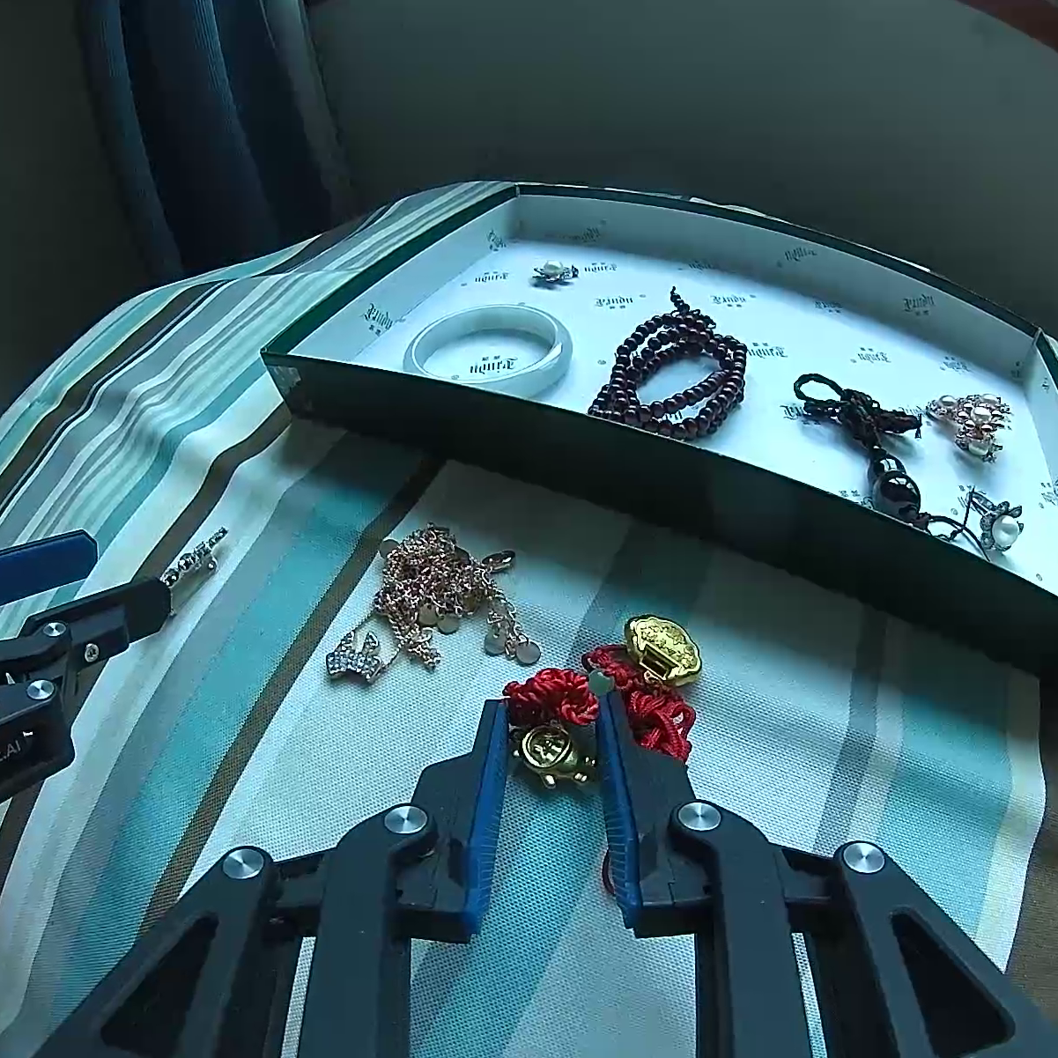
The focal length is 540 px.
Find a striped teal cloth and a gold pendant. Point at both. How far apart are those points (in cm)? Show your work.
Striped teal cloth: at (940, 753), depth ≈ 11.4 cm
Gold pendant: at (656, 642), depth ≈ 12.8 cm
Offset across the image ≈ 8.7 cm
Depth offset = 12.8 - 11.4 = 1.4 cm
Straight-line distance = sqrt(offset across the image^2 + depth offset^2) = sqrt(8.7^2 + 1.4^2) = 8.8 cm
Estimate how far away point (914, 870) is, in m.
0.099
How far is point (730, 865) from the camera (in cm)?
6.4
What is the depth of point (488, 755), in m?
0.095
